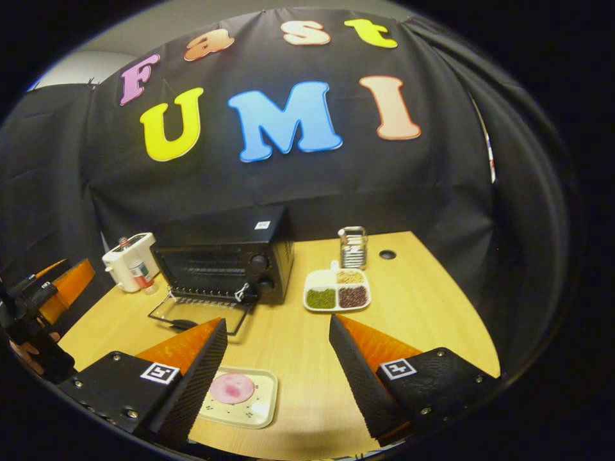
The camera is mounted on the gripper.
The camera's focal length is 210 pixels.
what depth is the table at (387,254) at
(Unit: cm) Answer: About 59.9cm.
Is the surface at (250,241) nearer the camera than the surface at (347,134) is? Write 1 for yes and 0 for no. Answer: 1
Is the surface at (134,328) or is the surface at (124,130) the farther one from the camera? Answer: The surface at (124,130).
Given 50cm, is the surface at (259,262) nearer the camera than that? Write 1 for yes and 0 for no. Answer: 1
Taking depth into account, what's the distance between the table at (387,254) and the surface at (259,262)? (Unit: cm) Answer: About 40.3cm.
I'd like the distance from the camera to the surface at (221,162). (Unit: cm) Answer: About 57.8cm.
What's the z-distance of the surface at (350,238) from the camera? (Unit: cm) Answer: About 56.4cm.
